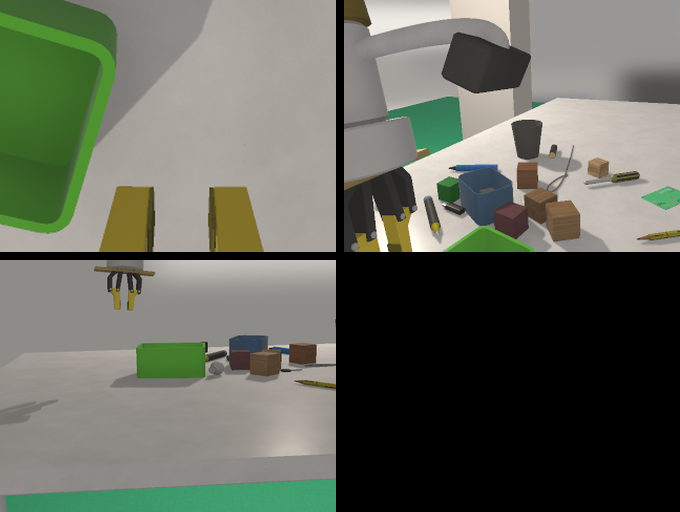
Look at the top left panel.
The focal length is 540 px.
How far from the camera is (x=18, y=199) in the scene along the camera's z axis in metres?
0.261

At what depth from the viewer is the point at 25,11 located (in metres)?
0.226

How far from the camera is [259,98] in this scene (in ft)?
0.985

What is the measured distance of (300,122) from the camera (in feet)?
1.010
